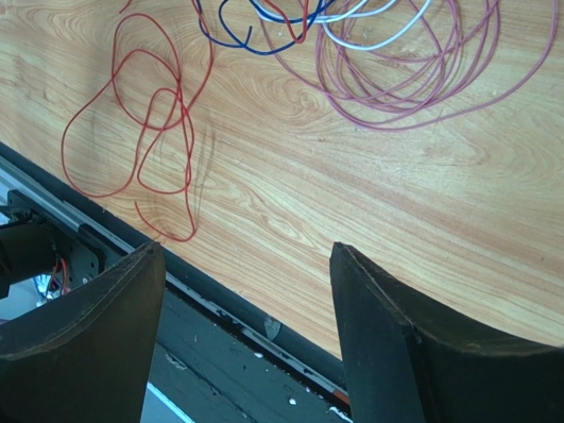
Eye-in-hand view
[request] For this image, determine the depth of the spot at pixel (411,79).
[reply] The depth is 256 mm.
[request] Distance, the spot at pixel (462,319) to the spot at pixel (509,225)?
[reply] 181 mm or so.
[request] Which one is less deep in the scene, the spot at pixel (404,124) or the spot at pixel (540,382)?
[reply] That's the spot at pixel (540,382).
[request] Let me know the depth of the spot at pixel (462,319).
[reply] It's 88 mm away.
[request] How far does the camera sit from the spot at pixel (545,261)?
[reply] Somewhere near 241 mm.
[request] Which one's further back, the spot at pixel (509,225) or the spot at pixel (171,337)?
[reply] The farther one is the spot at pixel (171,337).
